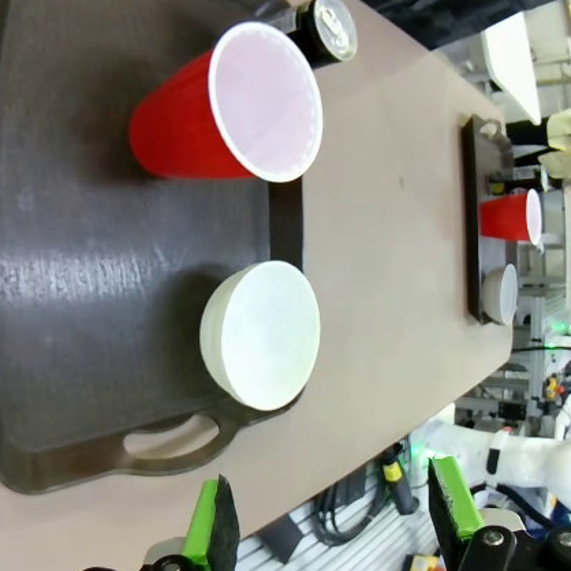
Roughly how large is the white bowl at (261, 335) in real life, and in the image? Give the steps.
True size ≈ 11.2 cm
Edge pixels: (260, 262), (260, 410)
Size in pixels = 410 - 262 = 148 px
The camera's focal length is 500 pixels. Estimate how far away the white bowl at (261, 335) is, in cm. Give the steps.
Distance from the camera = focal length · true size / size in pixels = 500 · 11.2 / 148 = 37.8 cm
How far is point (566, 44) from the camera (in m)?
3.10
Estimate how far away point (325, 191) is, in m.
0.53
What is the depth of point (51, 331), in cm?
30.2
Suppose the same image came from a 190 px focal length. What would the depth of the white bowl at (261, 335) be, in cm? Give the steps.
Distance from the camera = focal length · true size / size in pixels = 190 · 11.2 / 148 = 14.4 cm
